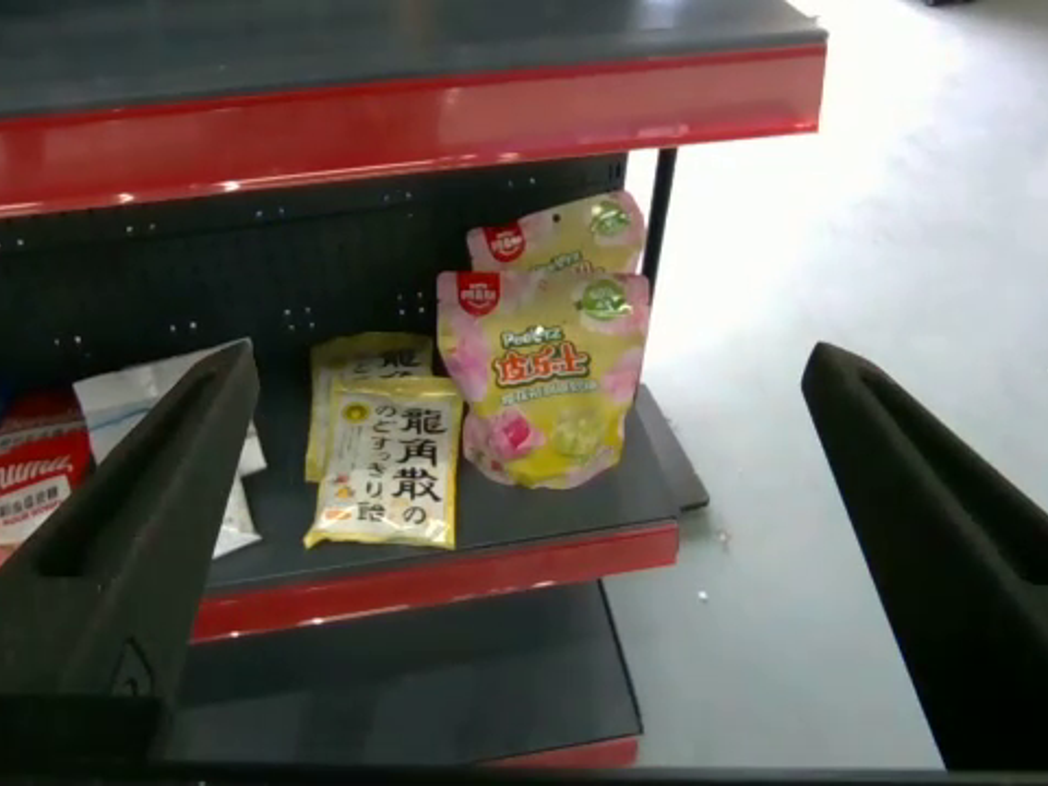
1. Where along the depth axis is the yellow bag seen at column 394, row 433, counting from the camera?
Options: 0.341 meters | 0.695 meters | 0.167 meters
0.695 meters
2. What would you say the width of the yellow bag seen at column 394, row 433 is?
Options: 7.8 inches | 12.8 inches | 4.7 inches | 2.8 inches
4.7 inches
